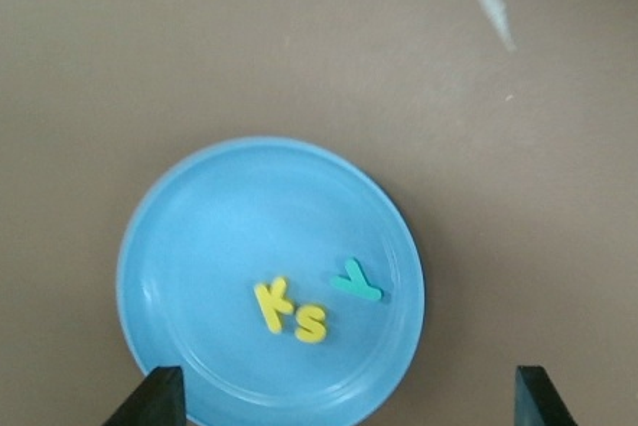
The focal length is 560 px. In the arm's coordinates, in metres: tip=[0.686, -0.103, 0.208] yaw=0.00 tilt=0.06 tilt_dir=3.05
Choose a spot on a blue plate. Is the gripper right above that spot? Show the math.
Blue plate: at (253, 211)
Going straight down, the gripper lands at: (389, 239)
Gap right in the picture ≈ -0.089 m
Gap up in the picture ≈ 0.018 m
Picture right, in the arm's axes = (cos(yaw), sin(yaw)) = (cos(0.00), sin(0.00)) = (1.000, 0.000)
Picture up, in the arm's axes = (-sin(yaw), cos(yaw)) = (0.000, 1.000)
Move = gap right × picture right + gap up × picture up = -0.089 × (1.000, 0.000) + 0.018 × (0.000, 1.000) = (-0.089, 0.018) m
Goal = tip + move = (0.686, -0.103) + (-0.089, 0.018) = (0.597, -0.085) m
Distance to move = √((-0.089)² + 0.018²) = 0.091 m
Lined up (within 0.02 m)? 0.091 ≥ 0.02, so no
